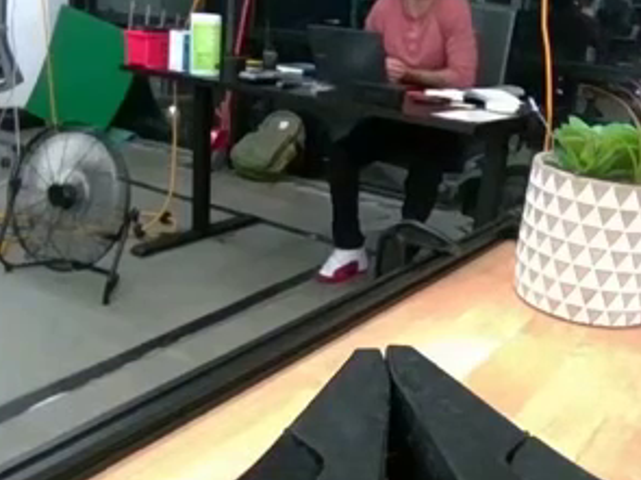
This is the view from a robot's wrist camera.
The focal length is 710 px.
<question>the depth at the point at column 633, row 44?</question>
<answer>10.5 ft</answer>
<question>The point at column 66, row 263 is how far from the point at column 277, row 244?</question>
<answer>3.1 ft</answer>
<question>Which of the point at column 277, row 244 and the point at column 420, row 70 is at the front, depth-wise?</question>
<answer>The point at column 420, row 70</answer>
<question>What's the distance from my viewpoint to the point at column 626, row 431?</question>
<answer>1.5 ft</answer>
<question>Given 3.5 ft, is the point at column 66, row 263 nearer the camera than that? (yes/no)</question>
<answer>No</answer>
